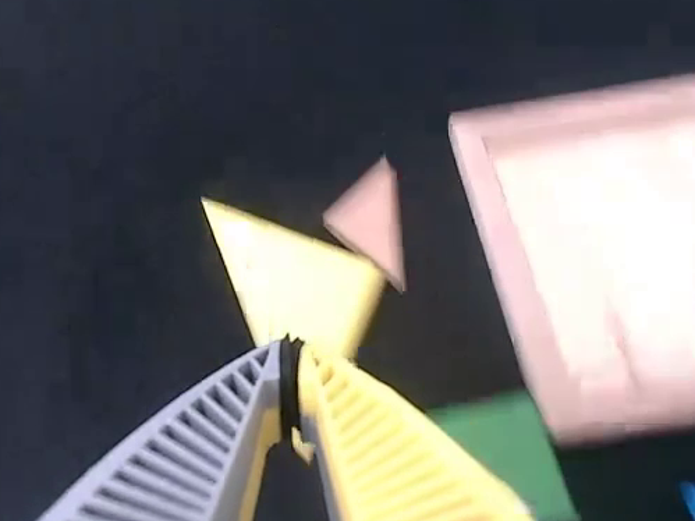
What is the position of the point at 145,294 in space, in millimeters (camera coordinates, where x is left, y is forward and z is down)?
(73, 226, 12)

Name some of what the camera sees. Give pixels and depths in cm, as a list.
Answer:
- yellow triangle (294, 280): 22.4 cm

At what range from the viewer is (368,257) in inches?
9.09

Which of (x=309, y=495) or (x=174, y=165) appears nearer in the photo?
(x=309, y=495)

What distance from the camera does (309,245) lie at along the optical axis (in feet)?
0.76

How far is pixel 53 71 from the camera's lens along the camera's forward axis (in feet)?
0.92

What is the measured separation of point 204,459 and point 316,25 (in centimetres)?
23.8

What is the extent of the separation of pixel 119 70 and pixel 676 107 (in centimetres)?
23.4

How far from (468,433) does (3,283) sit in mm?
174

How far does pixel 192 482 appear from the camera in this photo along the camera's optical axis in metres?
0.09

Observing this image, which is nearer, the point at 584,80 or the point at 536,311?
the point at 536,311

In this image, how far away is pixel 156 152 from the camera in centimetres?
25.7

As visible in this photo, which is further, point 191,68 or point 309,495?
point 191,68

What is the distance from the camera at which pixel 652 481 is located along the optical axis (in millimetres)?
192

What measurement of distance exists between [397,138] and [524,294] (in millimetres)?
82

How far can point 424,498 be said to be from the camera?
87mm

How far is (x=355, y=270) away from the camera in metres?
0.23

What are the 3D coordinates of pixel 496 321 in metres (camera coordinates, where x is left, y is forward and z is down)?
(-0.051, 0.218, 0.021)
